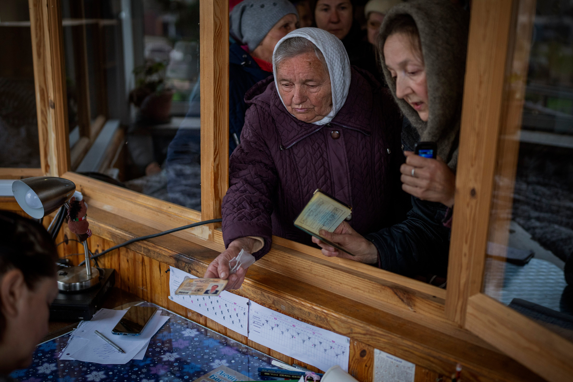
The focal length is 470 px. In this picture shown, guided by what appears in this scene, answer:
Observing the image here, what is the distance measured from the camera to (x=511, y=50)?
3.10 ft

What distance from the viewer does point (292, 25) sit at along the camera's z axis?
2.41m

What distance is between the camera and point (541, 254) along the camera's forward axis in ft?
4.83

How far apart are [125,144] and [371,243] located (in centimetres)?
283

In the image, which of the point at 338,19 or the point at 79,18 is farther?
the point at 79,18

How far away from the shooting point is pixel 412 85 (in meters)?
1.21

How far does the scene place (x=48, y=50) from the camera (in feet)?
7.21

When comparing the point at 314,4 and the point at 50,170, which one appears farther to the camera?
the point at 314,4

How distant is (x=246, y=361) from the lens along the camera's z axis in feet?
5.05

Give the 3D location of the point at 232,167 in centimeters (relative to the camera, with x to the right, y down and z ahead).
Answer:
(-19, -8, 169)

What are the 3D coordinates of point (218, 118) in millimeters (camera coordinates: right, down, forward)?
(-237, -251, 1655)

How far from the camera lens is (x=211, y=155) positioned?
168cm

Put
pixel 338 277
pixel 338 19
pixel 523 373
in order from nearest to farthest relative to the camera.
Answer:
1. pixel 523 373
2. pixel 338 277
3. pixel 338 19

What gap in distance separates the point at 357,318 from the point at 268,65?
144 centimetres

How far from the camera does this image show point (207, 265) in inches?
64.5

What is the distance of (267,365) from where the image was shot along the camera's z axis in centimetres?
152

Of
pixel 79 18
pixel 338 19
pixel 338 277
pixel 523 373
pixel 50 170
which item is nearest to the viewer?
pixel 523 373

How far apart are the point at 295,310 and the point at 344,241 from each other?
0.84 ft

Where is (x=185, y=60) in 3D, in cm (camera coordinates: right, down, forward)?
(-103, -134, 489)

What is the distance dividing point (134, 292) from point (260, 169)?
2.67ft

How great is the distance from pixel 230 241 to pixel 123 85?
4065mm

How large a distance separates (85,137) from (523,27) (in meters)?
3.28

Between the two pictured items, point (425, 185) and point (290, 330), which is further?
point (290, 330)
